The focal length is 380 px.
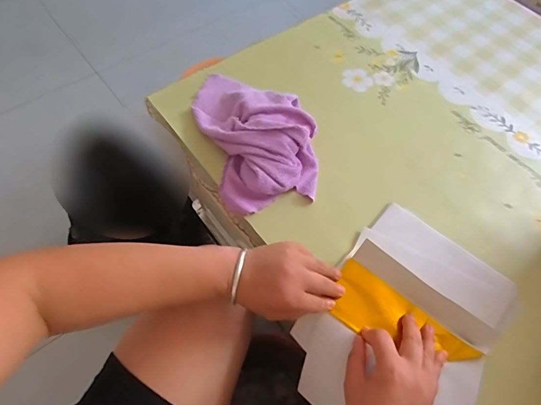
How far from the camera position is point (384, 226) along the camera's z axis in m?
0.516

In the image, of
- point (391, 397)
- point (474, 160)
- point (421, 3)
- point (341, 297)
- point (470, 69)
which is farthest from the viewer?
point (421, 3)

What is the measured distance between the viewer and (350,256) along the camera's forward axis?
0.494 m

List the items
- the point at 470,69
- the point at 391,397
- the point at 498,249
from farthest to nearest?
the point at 470,69 > the point at 498,249 > the point at 391,397

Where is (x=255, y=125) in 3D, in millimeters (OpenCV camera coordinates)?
(-22, -112, 551)

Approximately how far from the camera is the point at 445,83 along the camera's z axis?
0.686 meters

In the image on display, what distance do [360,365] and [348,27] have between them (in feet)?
2.076

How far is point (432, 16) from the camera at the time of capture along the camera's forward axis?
2.556 ft

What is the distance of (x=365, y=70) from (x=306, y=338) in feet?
1.580

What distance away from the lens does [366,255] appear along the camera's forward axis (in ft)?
1.583

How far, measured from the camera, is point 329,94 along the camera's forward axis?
65.5 cm

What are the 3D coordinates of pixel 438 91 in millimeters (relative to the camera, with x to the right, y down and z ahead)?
(298, -197, 672)

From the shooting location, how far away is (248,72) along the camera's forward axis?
2.194 feet

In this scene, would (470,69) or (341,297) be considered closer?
(341,297)

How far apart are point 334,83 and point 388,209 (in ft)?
0.852

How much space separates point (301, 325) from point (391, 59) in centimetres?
52.1

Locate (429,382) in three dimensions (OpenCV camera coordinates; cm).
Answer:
(16.5, 18.7, 38.8)

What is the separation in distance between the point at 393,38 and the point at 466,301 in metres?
0.525

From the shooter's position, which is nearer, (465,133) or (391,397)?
(391,397)

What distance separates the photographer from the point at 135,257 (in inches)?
15.14

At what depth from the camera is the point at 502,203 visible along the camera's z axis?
55.8 cm

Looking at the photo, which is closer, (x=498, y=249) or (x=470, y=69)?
(x=498, y=249)

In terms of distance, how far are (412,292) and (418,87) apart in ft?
1.268
